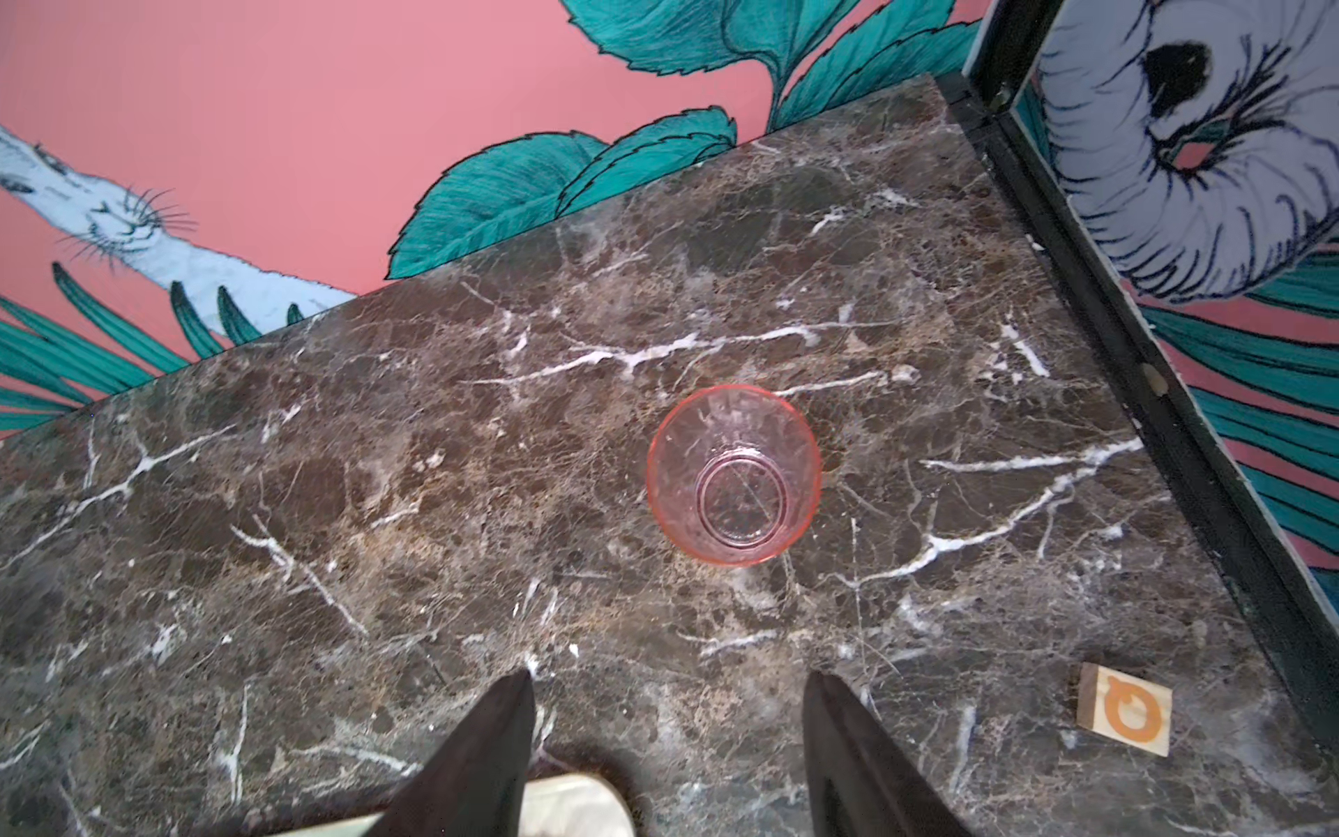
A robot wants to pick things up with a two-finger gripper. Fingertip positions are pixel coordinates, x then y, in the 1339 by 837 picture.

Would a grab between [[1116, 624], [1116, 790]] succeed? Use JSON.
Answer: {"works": true}

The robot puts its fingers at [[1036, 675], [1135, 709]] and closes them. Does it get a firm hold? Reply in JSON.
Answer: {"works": false, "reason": "finger_hits_object"}

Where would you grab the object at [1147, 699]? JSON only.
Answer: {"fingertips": [[1054, 681], [1178, 727]]}

